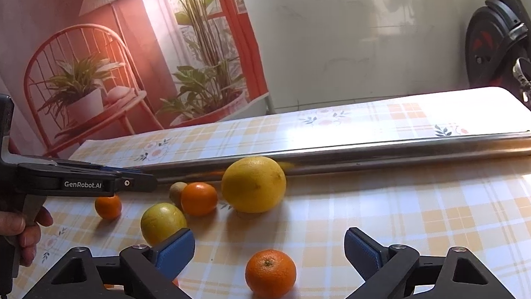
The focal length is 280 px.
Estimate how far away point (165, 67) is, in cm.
91.3
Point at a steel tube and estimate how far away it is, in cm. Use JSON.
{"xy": [356, 152], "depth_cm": 26.7}
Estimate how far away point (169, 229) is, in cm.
23.7
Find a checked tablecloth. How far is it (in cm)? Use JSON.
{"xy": [430, 222], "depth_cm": 20.5}
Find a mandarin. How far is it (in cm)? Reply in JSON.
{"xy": [270, 273], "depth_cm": 18.4}
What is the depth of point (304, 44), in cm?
122.4
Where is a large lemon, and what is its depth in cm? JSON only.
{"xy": [253, 184], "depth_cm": 24.0}
